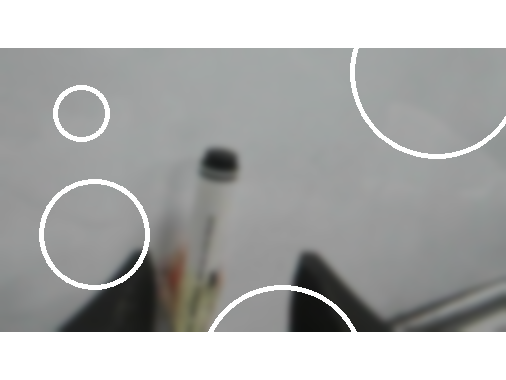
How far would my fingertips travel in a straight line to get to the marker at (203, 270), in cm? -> 7.9
